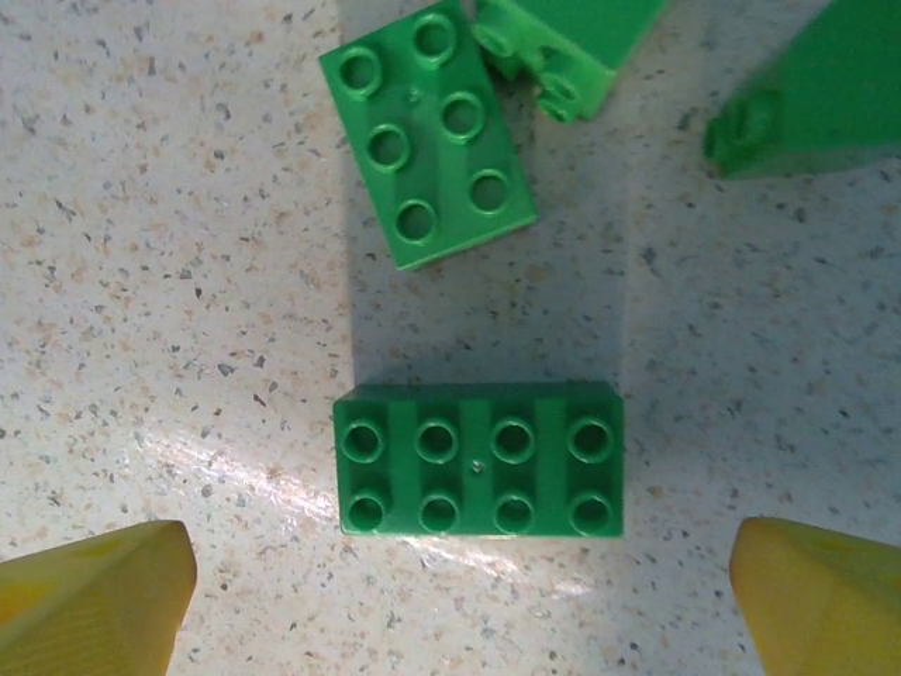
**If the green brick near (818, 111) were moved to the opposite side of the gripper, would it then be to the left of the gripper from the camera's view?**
Yes

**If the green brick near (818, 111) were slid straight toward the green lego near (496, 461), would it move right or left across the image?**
Left

